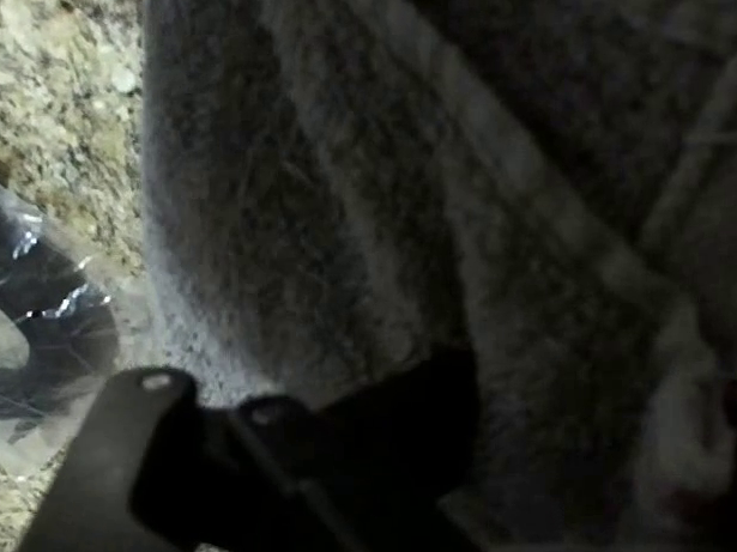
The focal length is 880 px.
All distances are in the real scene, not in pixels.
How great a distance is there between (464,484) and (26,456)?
1.324ft

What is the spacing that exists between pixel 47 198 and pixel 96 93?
2.38 inches

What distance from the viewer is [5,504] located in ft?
1.72

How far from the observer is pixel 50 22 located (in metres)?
0.31

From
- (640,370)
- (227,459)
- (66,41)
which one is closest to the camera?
(227,459)

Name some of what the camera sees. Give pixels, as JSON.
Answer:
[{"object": "towel", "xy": [336, 177]}]

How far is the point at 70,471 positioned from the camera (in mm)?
106

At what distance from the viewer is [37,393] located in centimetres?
42.7

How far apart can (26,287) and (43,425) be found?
0.11 metres

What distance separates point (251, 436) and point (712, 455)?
2.37 inches

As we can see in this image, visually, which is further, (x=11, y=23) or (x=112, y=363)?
(x=112, y=363)

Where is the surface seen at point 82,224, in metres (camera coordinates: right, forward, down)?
(-0.121, 0.367, -0.022)

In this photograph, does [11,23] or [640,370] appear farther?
[11,23]

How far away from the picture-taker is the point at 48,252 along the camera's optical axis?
14.37 inches

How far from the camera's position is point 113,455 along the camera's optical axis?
0.358 feet

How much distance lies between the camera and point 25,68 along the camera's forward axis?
0.32m

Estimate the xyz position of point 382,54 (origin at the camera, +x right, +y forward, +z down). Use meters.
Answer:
(0.003, 0.165, -0.042)

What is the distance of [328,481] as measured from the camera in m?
0.10
